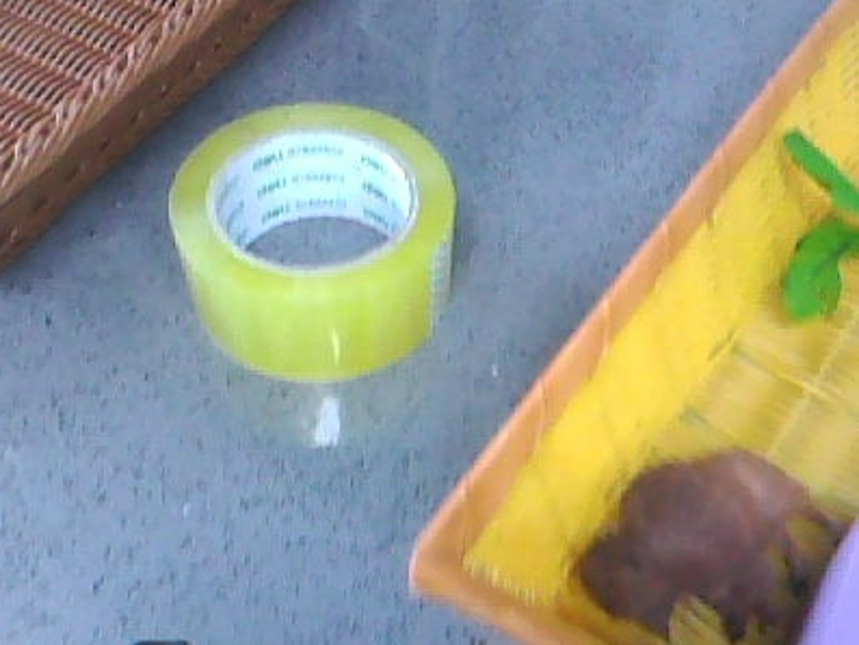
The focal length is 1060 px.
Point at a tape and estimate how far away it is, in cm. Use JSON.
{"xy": [304, 161], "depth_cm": 45.1}
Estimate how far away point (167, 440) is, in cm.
40.6
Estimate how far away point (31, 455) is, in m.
0.401
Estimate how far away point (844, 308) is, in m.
0.430
